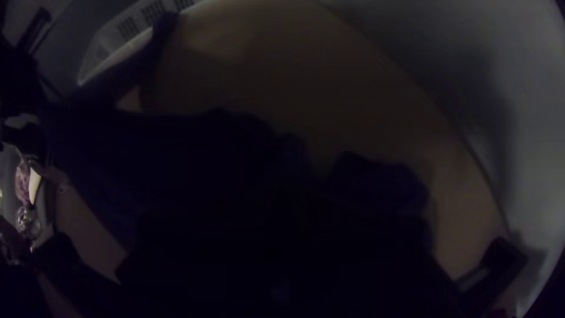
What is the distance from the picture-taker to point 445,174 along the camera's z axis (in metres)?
0.208

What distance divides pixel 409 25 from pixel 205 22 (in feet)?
1.477

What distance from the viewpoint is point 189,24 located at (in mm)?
382

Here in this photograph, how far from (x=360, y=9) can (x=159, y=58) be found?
18.91 inches

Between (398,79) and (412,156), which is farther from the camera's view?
(398,79)

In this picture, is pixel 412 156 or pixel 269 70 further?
pixel 269 70

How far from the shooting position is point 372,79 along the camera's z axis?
282 mm

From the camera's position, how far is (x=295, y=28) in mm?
345

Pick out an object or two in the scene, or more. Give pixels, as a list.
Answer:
- dark cloth (177, 152)

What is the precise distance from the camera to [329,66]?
0.295 meters

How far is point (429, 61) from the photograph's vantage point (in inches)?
12.76

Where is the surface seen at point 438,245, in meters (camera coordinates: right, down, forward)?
(0.196, 0.139, 0.168)

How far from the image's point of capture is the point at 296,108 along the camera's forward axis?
0.263 meters

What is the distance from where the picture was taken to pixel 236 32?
1.147 ft

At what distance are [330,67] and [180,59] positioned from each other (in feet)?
0.884

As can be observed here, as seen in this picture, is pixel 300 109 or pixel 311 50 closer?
pixel 300 109

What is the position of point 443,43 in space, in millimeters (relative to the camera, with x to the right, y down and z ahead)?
(317, -181, 273)

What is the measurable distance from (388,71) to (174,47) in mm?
409
